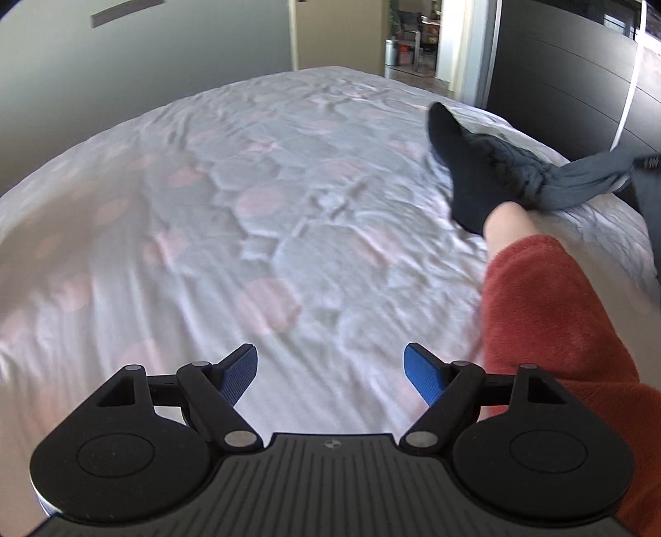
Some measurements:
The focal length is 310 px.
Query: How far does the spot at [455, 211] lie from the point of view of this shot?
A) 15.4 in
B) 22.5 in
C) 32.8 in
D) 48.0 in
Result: A) 15.4 in
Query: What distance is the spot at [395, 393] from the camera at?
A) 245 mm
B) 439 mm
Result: A) 245 mm
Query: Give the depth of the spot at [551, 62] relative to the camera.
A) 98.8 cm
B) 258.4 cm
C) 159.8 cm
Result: A) 98.8 cm
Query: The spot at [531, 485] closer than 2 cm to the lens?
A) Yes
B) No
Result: B) No
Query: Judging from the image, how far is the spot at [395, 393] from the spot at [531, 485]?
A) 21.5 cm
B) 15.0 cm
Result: A) 21.5 cm
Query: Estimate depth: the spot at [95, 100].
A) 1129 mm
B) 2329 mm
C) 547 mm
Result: A) 1129 mm
